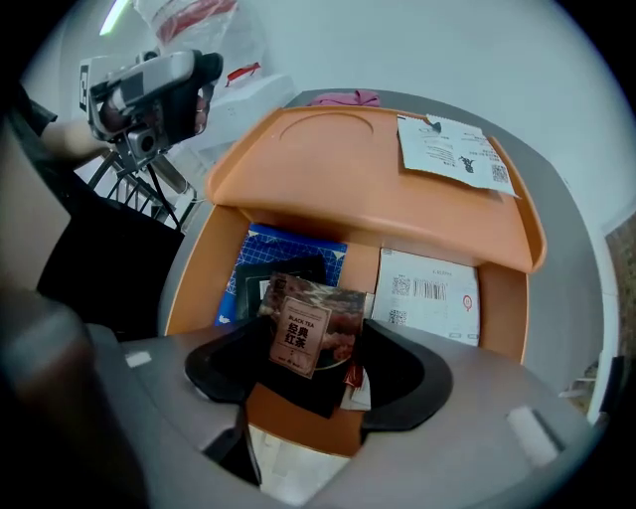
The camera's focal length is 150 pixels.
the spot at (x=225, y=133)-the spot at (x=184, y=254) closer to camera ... The spot at (x=184, y=254).
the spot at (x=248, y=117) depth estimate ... 10.4 inches.
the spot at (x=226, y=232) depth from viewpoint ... 4.8 inches.
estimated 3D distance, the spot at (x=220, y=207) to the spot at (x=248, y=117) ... 12.7 inches.
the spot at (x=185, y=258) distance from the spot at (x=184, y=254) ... 0.3 inches.
